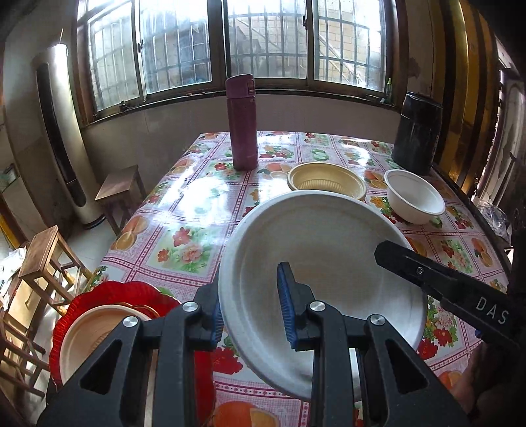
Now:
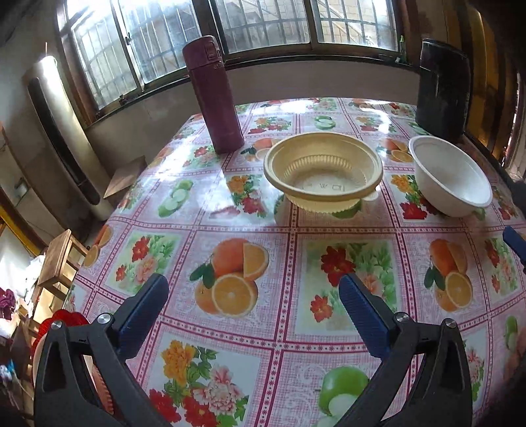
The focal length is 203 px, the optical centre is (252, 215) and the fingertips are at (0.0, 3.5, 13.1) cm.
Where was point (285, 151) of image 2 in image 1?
[299, 174]
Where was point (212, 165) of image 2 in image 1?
[234, 178]
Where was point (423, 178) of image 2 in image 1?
[393, 198]
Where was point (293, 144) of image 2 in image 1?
[303, 169]
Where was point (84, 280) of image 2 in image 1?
[120, 261]
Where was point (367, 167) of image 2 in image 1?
[355, 189]
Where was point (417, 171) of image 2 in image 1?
[389, 193]
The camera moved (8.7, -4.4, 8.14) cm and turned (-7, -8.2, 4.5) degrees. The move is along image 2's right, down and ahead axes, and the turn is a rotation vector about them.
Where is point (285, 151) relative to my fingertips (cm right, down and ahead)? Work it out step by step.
Same point in image 1: (299, 174)
Lens distortion: small
With the camera's turn undone = (299, 174) rotated by (7, 8.2, -4.5) degrees = (328, 140)
Parallax in x = 328 − 285 = 43 px
Pixels from centre = 328 − 252 = 76 px
Depth = (focal length × move right − pixels from centre × move ahead) ÷ parallax = (203 × 8.7 − 76 × 8.14) ÷ 43 = (1766.1 − 618.64) ÷ 43 = 1147.46 ÷ 43 = 26.7 cm
Right of the camera ≈ 4.5 cm
Down from the camera ≈ -8.8 cm
From the fingertips = (right, down, depth) − fingertips = (4.5, -8.8, 26.7) − (0.0, 3.5, 13.1) = (4.5, -12.3, 13.6) cm
Between the fingers? no
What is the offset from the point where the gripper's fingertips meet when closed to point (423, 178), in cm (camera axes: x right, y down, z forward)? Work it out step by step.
Same point in image 1: (393, 198)
Lens distortion: noticeable, but triangulation still works here
With the camera's turn undone = (393, 198) rotated by (7, 8.2, -4.5) degrees = (442, 155)
Parallax in y = 155 − 178 = -23 px
Pixels from centre = 155 − 215 = -60 px
Depth = (focal length × move down − pixels from centre × move ahead) ÷ parallax = (203 × (-4.4) − (-60) × 8.14) ÷ (-23) = (-893.2 − (-488.4)) ÷ (-23) = -404.8 ÷ (-23) = 17.6 cm
Right of the camera ≈ 20.6 cm
Down from the camera ≈ -4.4 cm
From the fingertips = (right, down, depth) − fingertips = (20.6, -4.4, 17.6) − (0.0, 3.5, 13.1) = (20.6, -7.9, 4.5) cm
Between the fingers? no
